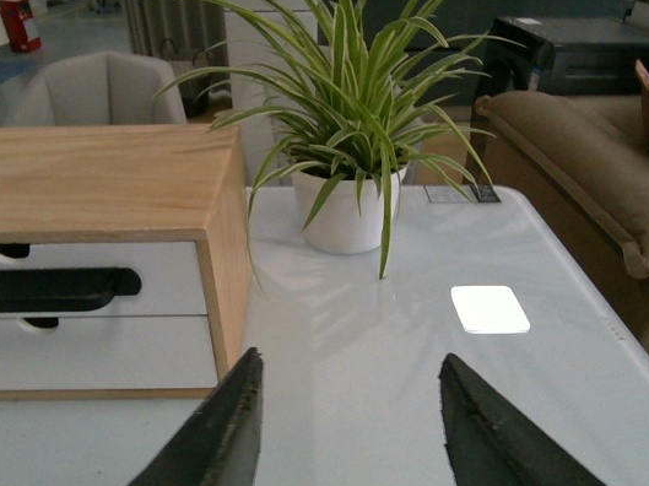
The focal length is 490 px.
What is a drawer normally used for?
Storing things
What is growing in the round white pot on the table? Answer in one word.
Plant
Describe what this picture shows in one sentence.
A gripper's two dark fingers reach over a white table holding a potted plant, a wooden unit with white drawers and a flat white square, with brown and grey seating behind.
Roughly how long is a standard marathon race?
About 42.2 km
Based on this photo, what's the distance between the spot at pixel (222, 460) and the sofa at (594, 167), in centimeters? Roughly is fine. Just the number.
135
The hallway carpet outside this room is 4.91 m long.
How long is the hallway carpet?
4.91 m
distance camera the spot at pixel (560, 246)
Use centimeters. Roughly is fine. Just the number.
80
